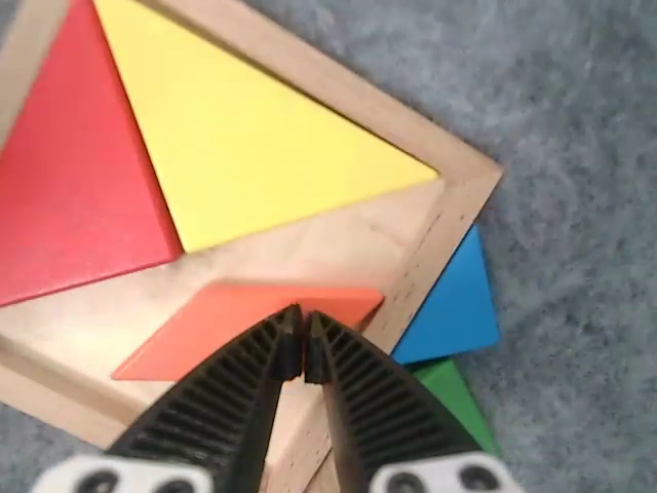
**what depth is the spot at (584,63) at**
That's 124 millimeters.

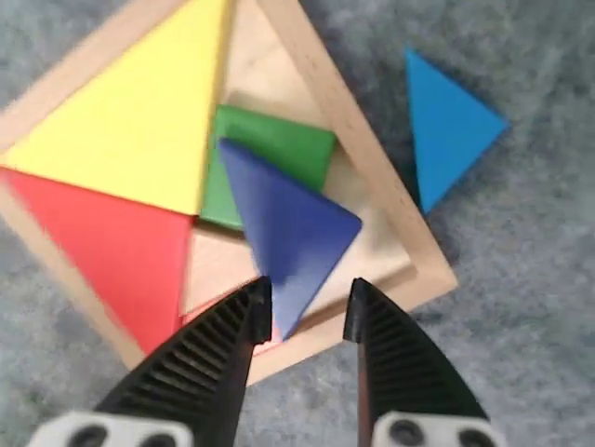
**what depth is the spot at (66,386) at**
That's 185 millimeters.

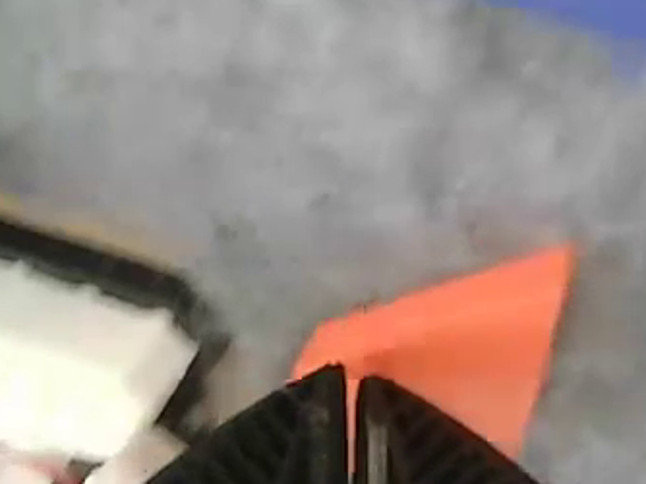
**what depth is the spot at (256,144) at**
That's 118 millimeters.

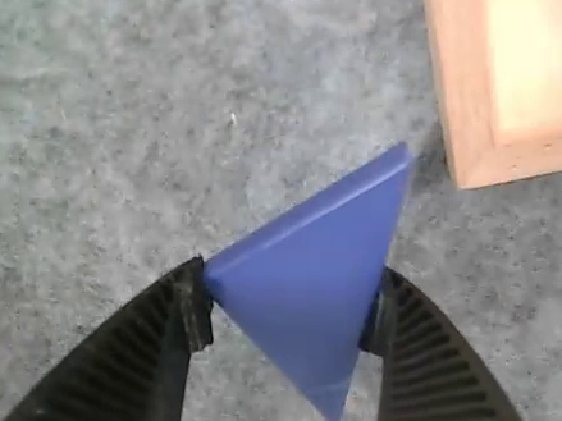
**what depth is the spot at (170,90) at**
That's 135 millimeters.

